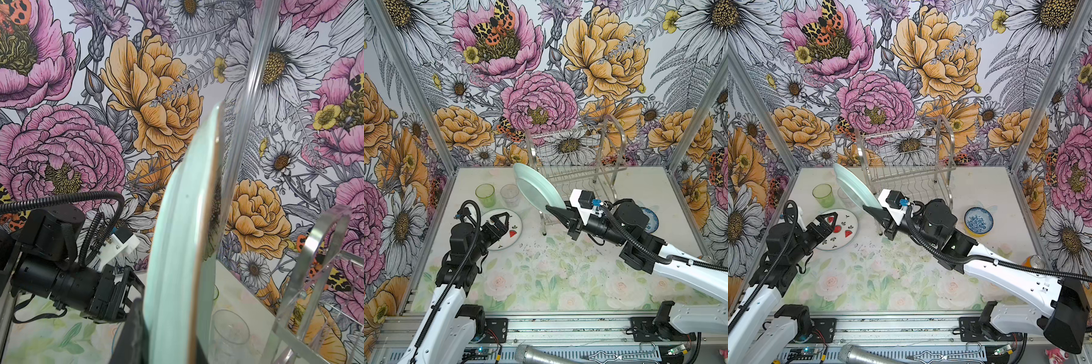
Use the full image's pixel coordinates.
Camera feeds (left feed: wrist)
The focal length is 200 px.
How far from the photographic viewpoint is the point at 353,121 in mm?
545

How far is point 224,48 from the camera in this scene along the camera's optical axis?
0.690 m

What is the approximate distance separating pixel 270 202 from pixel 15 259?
696mm

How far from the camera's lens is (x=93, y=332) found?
0.463 meters

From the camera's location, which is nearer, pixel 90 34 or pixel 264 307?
pixel 90 34

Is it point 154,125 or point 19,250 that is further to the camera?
point 154,125

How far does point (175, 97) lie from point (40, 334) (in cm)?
69.6

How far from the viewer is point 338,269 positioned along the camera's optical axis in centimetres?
54.7

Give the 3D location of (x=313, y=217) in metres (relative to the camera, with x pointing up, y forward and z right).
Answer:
(-0.094, 0.602, 0.354)

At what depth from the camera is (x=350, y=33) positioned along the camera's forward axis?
561mm

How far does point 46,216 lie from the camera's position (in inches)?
9.70

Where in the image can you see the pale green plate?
[177,252]

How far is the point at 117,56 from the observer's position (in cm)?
54.1

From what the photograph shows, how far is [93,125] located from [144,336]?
22.65 inches

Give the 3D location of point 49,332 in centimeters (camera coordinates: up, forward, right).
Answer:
(-33.7, 43.5, -31.6)

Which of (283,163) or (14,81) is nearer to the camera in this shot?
(14,81)

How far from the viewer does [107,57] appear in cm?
53.0

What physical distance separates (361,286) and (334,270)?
5.6 centimetres
